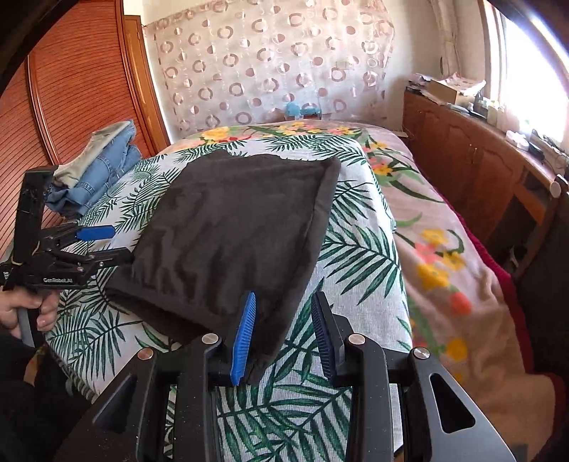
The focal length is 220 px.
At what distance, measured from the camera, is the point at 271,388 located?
12.2cm

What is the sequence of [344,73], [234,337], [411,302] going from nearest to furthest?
[234,337] < [411,302] < [344,73]

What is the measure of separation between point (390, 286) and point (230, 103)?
7.219ft

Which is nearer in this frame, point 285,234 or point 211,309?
point 211,309

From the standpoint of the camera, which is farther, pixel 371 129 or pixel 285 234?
pixel 371 129

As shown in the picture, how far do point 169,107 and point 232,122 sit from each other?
71.7 cm

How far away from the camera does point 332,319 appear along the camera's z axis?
95mm

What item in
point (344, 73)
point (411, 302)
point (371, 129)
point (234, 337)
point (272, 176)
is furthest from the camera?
point (344, 73)

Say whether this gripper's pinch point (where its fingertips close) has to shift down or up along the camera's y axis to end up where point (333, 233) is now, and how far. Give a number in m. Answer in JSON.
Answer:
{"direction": "up", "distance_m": 0.047}

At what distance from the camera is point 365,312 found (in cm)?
14.8

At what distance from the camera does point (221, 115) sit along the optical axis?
1.878m

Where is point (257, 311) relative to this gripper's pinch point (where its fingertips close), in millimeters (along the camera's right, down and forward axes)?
(-18, 11, 28)

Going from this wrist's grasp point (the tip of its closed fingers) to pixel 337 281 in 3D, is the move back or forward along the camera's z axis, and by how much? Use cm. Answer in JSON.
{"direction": "forward", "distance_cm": 4.2}

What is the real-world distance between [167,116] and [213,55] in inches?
31.93

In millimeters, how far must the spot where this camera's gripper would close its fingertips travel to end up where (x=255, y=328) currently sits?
35

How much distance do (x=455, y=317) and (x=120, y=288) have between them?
55.2 cm

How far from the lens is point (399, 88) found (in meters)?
1.512

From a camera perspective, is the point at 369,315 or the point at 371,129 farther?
the point at 371,129

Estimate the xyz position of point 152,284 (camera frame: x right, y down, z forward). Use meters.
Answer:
(-0.115, 0.035, 0.177)

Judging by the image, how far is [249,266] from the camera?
0.182m

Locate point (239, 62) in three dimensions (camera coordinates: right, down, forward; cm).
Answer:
(-37.8, -162.0, 149.2)

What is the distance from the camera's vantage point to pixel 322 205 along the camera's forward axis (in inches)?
8.92

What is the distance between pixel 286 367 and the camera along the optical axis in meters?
0.131

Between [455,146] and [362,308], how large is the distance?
155.4 cm

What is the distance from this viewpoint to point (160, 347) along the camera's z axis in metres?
0.149

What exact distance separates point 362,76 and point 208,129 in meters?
1.561

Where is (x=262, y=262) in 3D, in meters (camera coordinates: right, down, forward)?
(-0.015, 0.014, 0.184)
